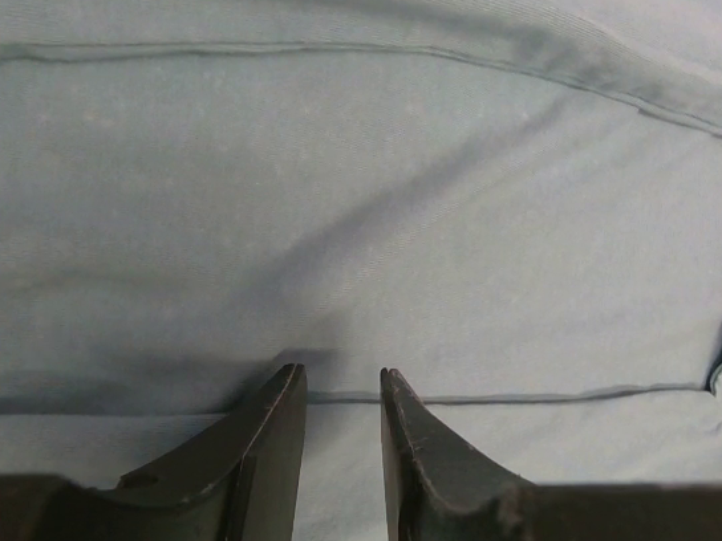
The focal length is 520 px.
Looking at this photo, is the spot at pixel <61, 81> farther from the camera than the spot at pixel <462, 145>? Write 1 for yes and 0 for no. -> 0
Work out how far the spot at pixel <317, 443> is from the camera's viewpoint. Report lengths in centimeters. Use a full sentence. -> The spot at pixel <317, 443> appears at a camera distance of 16.5 cm.
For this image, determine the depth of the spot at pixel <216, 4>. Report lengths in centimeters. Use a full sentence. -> The scene depth at the spot at pixel <216, 4> is 11.9 cm.
